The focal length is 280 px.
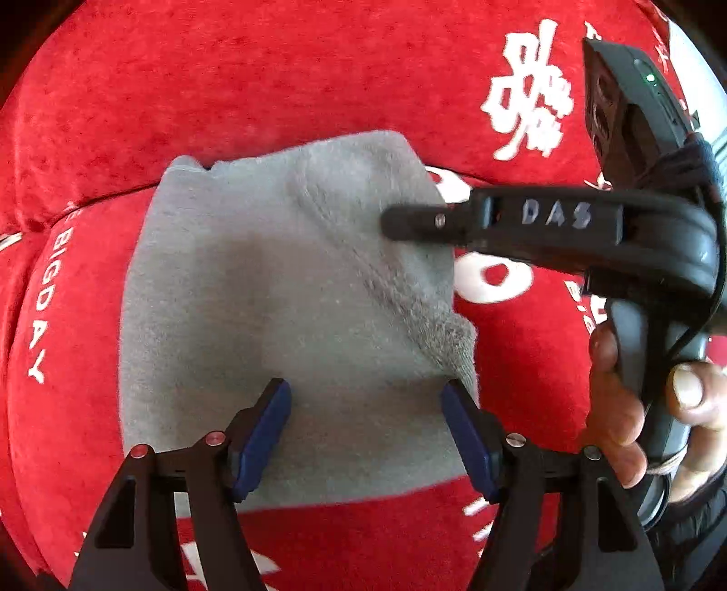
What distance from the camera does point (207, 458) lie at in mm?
62

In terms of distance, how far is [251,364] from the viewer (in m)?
0.132

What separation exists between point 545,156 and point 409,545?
0.460 meters

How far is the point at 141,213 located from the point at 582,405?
48.8cm

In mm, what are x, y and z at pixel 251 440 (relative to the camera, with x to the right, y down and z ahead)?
(-35, 40, 73)

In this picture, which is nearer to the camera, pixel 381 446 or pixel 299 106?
pixel 381 446

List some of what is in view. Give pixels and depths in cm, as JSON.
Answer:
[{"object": "red sofa cover", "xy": [273, 91], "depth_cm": 16.9}, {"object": "small grey fleece garment", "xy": [282, 291], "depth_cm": 15.1}]

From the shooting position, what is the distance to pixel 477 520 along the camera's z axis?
0.149 metres

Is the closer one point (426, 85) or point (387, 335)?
point (387, 335)

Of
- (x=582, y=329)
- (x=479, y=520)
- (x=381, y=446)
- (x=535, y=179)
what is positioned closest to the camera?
(x=381, y=446)

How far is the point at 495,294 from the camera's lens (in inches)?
9.50

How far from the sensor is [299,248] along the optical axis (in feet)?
0.530

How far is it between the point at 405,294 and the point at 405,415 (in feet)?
0.208

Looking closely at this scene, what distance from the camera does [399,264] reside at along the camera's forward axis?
0.501 feet

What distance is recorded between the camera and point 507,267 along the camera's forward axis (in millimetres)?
265

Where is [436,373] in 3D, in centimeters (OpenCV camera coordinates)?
(3.6, 3.3, 13.8)

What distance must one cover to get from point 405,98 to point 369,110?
0.036 metres

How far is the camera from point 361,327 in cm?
14.5
